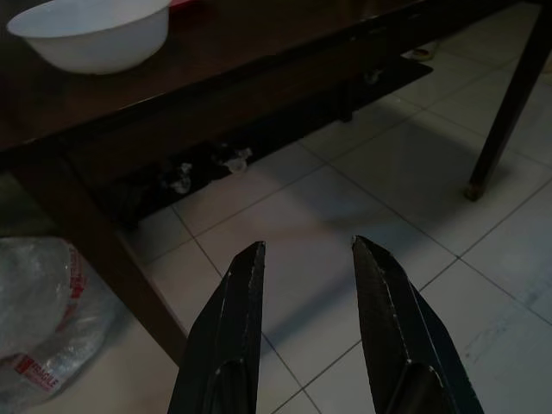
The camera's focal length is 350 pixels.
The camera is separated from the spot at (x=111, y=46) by 29.7cm.
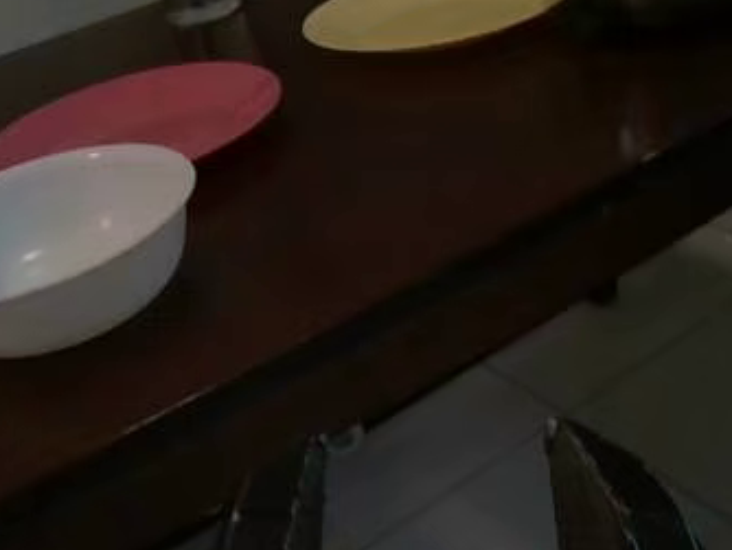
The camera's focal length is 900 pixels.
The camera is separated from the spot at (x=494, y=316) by 41.1cm.
